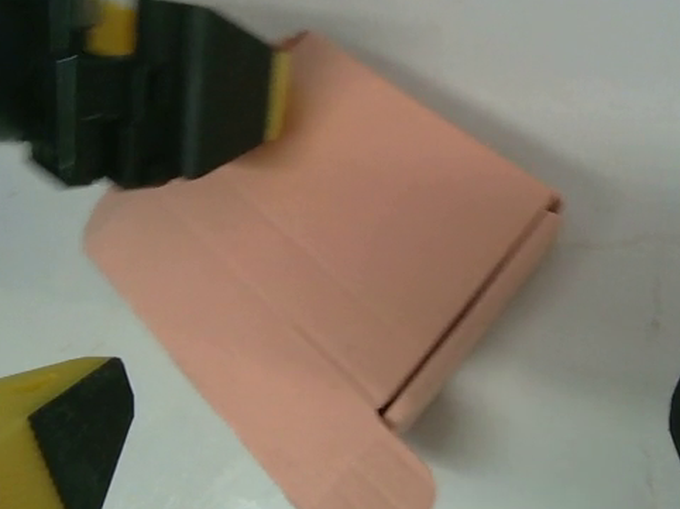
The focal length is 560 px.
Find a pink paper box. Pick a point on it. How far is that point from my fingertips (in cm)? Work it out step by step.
Where the fingertips would meet: pixel (401, 388), depth ~ 9.4 cm
Pink paper box: pixel (354, 261), depth ~ 20.6 cm
Forward = object depth - fingertip depth = 20.6 - 9.4 = 11.2 cm
Right of the fingertips ~ -1.6 cm
Down from the fingertips ~ -0.7 cm
Distance = sqrt(forward**2 + right**2 + down**2) = sqrt(11.2**2 + (-1.6)**2 + (-0.7)**2) = 11.3 cm
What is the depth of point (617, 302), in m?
0.224
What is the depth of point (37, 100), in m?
0.175
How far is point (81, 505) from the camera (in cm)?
8.2
